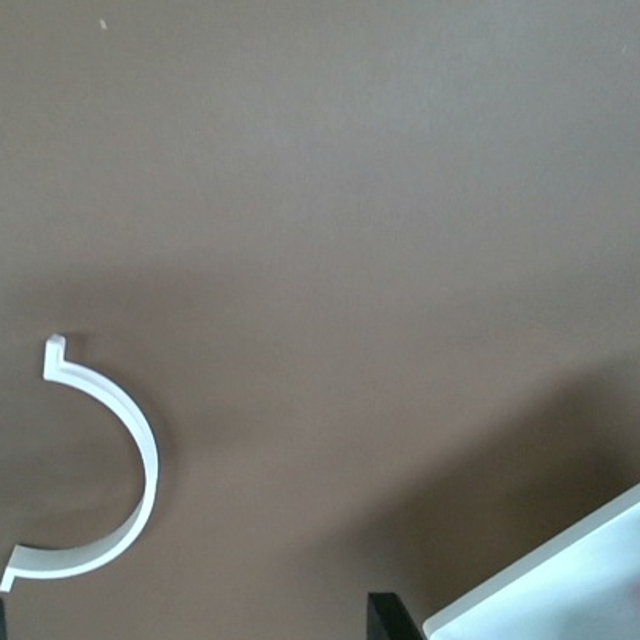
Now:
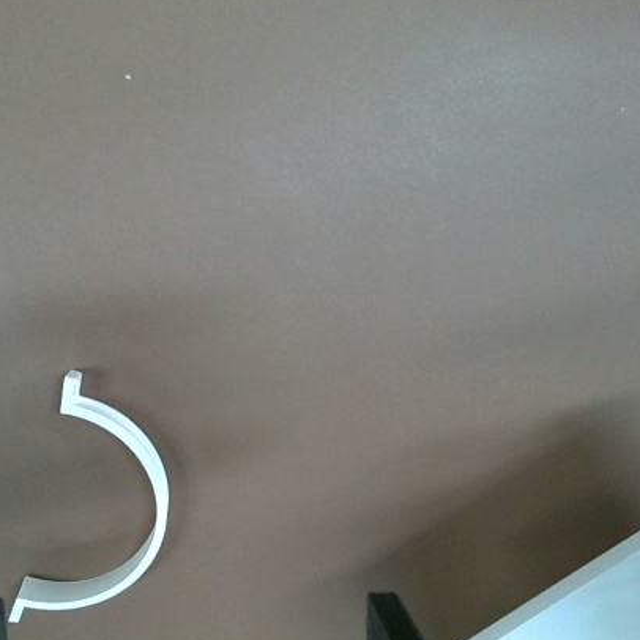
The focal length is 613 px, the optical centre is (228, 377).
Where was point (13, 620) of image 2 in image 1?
[4, 590]
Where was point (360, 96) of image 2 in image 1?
[347, 41]
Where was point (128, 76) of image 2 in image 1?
[103, 23]
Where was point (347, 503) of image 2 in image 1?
[340, 466]
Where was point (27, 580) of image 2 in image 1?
[17, 550]
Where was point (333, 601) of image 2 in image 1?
[327, 564]
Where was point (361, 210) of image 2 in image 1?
[350, 162]
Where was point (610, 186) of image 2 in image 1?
[609, 133]
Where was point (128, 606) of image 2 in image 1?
[120, 573]
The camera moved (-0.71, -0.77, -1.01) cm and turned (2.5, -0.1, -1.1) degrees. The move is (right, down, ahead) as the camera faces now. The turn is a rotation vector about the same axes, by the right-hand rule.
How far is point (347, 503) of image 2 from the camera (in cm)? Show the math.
Same point in image 1: (340, 466)
Lens distortion: small
Without the rotation = (340, 466) rotated by (-2.5, 0.1, 1.1) degrees = (340, 496)
Parallax in x = 340 - 347 = -7 px, too small to triangulate
Depth ≈ 46.0 cm
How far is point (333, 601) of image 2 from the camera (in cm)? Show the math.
Same point in image 1: (327, 564)
Lens distortion: small
Without the rotation = (327, 564) rotated by (-2.5, 0.1, 1.1) degrees = (326, 596)
Parallax in x = 326 - 333 = -7 px, too small to triangulate
Depth ≈ 48.0 cm
